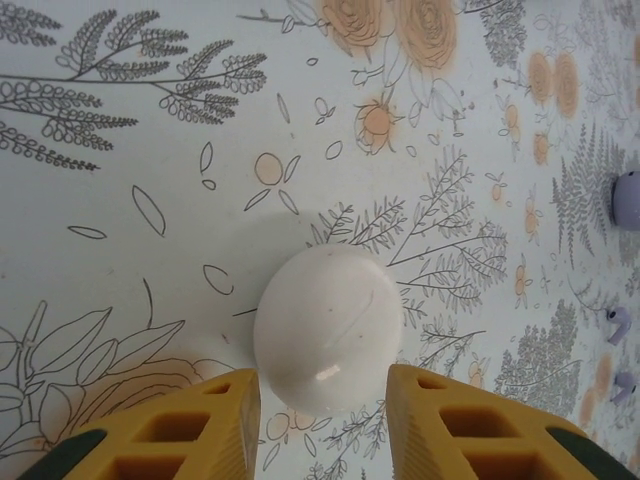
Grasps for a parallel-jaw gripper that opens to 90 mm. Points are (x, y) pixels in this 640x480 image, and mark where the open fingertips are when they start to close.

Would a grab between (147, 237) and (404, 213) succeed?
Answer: No

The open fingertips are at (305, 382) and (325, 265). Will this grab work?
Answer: No

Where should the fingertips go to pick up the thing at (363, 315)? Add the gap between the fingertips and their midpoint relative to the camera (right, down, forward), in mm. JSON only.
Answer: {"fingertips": [[277, 444], [349, 214]], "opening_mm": 71, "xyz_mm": [0, 25, 119]}

